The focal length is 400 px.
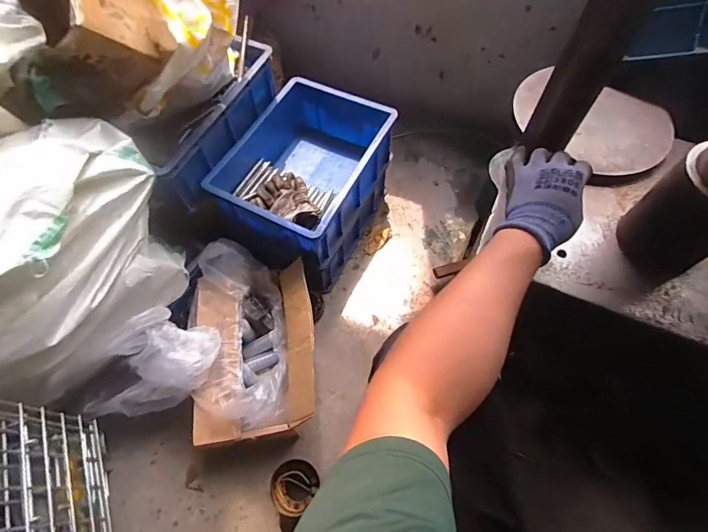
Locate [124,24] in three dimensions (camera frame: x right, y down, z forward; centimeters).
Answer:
(-36.9, -38.8, 65.0)

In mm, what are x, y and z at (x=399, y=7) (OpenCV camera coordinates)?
(124, -710, 1109)

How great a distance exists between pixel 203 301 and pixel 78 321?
283 mm

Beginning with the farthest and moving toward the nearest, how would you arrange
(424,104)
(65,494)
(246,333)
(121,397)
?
(424,104) > (246,333) > (121,397) > (65,494)

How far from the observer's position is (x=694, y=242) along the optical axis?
0.49 m

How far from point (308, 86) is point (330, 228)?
409 millimetres

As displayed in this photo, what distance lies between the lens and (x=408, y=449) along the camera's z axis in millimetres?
320

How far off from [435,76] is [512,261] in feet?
3.15

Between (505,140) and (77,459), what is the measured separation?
49.81 inches

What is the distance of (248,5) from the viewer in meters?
1.08

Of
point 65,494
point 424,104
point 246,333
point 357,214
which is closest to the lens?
point 65,494

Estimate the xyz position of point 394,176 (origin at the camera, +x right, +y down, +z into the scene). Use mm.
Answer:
(121, -267, 1209)

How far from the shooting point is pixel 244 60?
91.7cm

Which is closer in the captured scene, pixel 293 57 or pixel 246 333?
pixel 246 333

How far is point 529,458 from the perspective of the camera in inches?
36.20

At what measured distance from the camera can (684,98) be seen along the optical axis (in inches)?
33.29

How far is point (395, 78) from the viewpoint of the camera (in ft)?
4.17

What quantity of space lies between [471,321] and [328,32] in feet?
3.79

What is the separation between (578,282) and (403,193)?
68.9 centimetres

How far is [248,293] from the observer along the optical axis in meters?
0.93

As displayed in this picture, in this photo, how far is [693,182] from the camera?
0.47m

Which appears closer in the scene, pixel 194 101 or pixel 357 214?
pixel 194 101

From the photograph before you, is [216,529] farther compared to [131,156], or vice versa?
[216,529]
